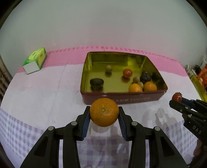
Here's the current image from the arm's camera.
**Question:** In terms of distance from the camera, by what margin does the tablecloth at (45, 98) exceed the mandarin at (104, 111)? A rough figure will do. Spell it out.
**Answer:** Ten centimetres

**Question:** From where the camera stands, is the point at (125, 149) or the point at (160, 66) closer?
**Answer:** The point at (125, 149)

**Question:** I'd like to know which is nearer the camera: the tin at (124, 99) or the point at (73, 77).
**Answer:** The tin at (124, 99)

